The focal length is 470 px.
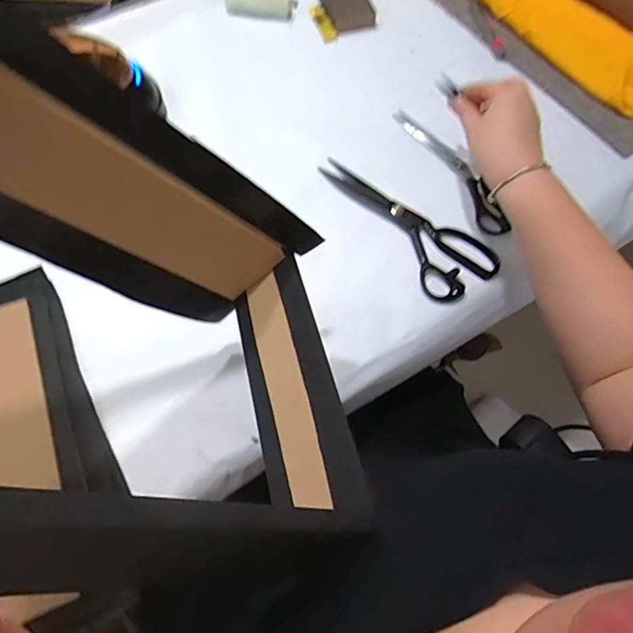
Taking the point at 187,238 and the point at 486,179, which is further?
the point at 486,179

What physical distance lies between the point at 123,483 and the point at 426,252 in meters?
0.406

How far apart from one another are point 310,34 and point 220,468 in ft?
2.172

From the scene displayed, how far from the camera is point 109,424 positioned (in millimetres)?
484

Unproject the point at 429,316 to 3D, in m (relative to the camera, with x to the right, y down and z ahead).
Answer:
(0.129, 0.000, 0.533)

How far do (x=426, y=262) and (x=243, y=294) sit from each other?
0.229 meters

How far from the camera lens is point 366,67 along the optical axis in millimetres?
735

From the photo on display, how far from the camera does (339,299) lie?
0.537 metres

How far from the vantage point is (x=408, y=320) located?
0.528 metres

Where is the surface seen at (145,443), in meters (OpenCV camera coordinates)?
(-0.172, 0.127, 0.479)

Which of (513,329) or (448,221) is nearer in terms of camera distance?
(448,221)

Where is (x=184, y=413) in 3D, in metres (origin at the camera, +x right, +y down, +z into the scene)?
(-0.137, 0.100, 0.493)

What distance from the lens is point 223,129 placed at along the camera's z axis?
881 mm

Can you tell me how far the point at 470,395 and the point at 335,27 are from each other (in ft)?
3.222

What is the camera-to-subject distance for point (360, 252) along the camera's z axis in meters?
0.567

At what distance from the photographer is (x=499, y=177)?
53.3 cm

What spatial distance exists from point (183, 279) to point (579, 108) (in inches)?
23.76

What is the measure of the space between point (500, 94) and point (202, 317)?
0.401 meters

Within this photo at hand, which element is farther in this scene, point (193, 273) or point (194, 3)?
point (194, 3)

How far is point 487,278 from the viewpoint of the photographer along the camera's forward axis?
0.550m

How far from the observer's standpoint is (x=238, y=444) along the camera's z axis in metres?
0.469

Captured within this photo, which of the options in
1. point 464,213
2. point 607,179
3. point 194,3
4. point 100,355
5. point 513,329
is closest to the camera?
point 100,355

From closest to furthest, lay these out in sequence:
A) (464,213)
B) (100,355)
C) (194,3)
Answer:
(100,355) < (464,213) < (194,3)
